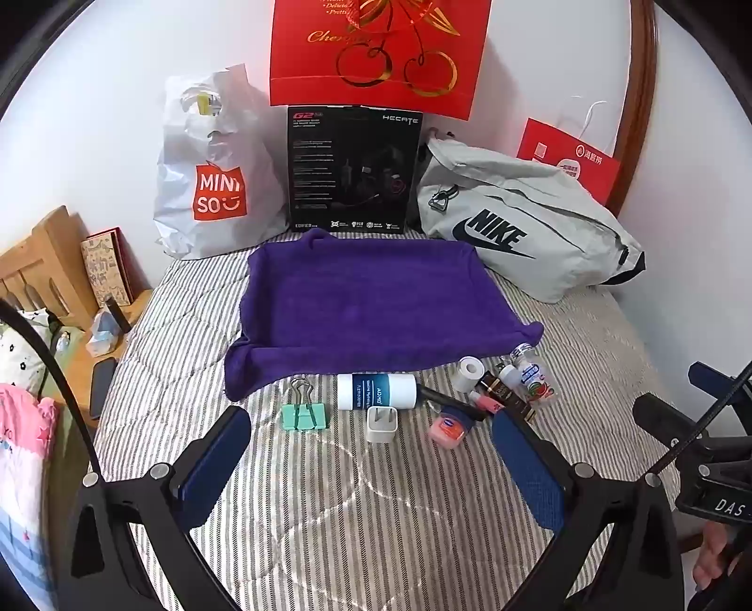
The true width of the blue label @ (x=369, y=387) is 3 cm.
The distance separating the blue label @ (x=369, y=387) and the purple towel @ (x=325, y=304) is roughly 15 cm.
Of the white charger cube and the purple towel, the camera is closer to the white charger cube.
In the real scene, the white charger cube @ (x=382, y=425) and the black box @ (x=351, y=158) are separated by 39 cm, point to point.
